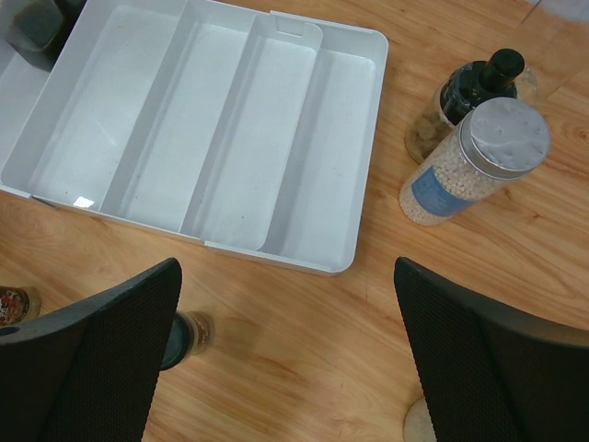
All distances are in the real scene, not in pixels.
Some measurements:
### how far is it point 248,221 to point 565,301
I'd say 33.5 centimeters.

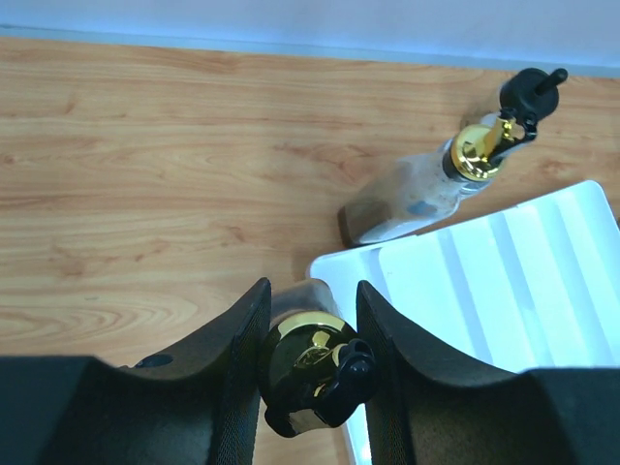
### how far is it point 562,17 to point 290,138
I'd say 39.5 centimeters.

